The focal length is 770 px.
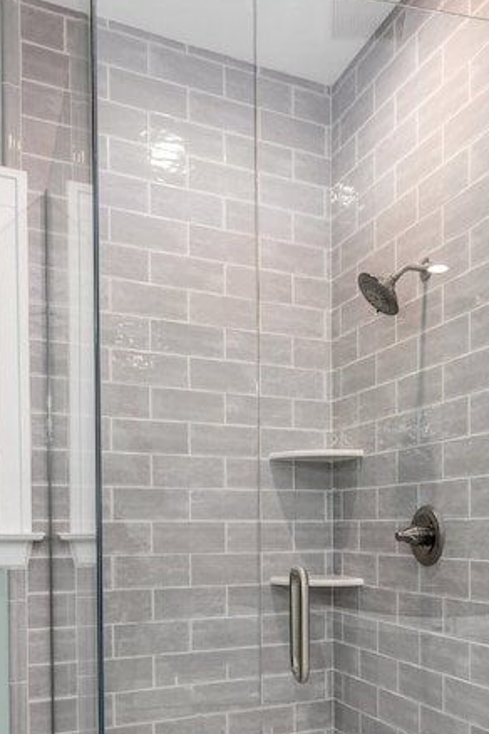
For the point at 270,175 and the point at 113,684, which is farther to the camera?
the point at 270,175

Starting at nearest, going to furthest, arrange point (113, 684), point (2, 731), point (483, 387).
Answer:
point (113, 684)
point (483, 387)
point (2, 731)

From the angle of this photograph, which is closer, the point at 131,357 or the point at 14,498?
the point at 131,357

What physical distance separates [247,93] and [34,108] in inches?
39.5

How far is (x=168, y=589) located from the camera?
1.43m

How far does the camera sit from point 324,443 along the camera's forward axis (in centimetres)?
164

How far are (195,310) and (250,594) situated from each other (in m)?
0.56

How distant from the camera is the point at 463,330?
5.51ft

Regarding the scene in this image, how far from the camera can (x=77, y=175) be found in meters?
1.82

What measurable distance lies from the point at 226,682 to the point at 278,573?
0.77ft

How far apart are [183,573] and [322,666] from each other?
40cm

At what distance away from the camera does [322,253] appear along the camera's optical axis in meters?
1.72

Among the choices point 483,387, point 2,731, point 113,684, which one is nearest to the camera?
point 113,684

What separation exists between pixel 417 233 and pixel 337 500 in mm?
616

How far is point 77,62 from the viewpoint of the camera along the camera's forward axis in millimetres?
1874

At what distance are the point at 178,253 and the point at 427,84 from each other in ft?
2.42

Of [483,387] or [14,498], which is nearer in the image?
[483,387]

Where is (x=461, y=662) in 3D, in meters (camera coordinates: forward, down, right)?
(1.56, 0.65, 0.48)

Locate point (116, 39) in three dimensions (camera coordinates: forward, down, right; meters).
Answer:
(1.62, -0.57, -0.22)

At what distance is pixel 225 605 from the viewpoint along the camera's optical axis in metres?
1.43

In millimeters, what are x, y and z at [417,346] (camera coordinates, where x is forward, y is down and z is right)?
(1712, -41, 386)

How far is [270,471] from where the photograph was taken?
5.03 feet

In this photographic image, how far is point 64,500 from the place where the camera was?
6.45 ft
